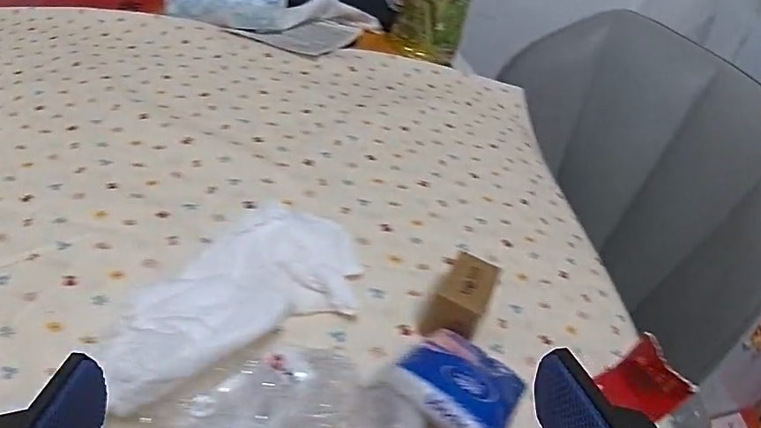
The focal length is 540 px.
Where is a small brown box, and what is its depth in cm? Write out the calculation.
Position in the image: (460, 295)
Endpoints: (433, 288), (486, 312)
Size in the image = sqrt((486 - 433)**2 + (312 - 288)**2) = 58 px
True size ~ 3.0 cm
Depth = focal length * true size / size in the image = 540 * 3.0 / 58 = 27.9 cm
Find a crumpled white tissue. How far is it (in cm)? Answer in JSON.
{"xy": [229, 303], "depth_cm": 23.1}
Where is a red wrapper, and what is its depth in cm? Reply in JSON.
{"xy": [643, 379], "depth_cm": 25.3}
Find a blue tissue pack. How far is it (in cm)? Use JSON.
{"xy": [460, 399], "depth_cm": 19.7}
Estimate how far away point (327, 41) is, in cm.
62.9
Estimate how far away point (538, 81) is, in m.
0.690
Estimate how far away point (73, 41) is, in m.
0.508
